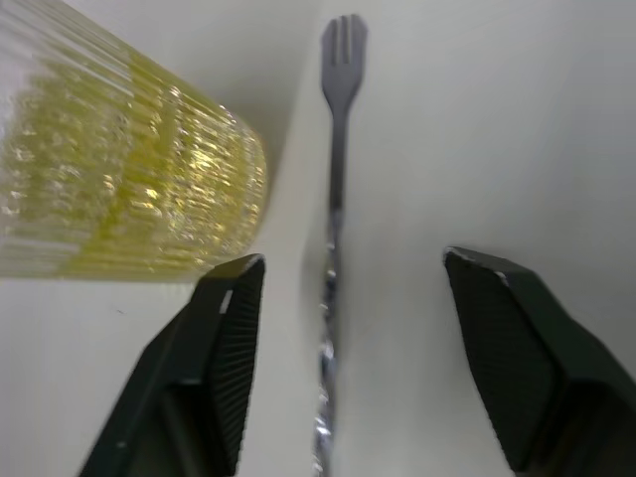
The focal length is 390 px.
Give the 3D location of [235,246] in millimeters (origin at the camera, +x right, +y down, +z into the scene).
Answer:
(-28, 4, 131)

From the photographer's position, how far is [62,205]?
8.6 centimetres

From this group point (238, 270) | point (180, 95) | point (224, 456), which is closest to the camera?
point (224, 456)

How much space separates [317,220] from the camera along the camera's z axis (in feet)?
0.42

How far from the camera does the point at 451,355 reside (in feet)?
0.32

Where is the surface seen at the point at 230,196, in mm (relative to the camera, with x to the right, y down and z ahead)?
(-28, -12, 123)

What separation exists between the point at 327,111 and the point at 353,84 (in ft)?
0.04

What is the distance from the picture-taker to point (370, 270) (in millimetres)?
115

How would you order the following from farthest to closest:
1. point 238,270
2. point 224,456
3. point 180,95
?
point 180,95 → point 238,270 → point 224,456

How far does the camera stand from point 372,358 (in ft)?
0.36

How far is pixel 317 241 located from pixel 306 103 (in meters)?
0.05

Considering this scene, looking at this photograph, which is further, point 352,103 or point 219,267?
point 352,103

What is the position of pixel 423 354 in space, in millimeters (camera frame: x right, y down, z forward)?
(28, 31, 101)

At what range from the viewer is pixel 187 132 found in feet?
0.36

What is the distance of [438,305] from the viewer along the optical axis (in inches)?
4.05

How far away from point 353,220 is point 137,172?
0.202ft

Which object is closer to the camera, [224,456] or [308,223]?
[224,456]

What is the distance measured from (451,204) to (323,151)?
0.05 metres

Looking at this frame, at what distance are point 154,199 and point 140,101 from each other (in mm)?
24

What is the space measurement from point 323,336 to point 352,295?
0.01 meters

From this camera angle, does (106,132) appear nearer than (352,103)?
Yes

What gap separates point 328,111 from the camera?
0.433ft

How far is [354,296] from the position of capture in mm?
116
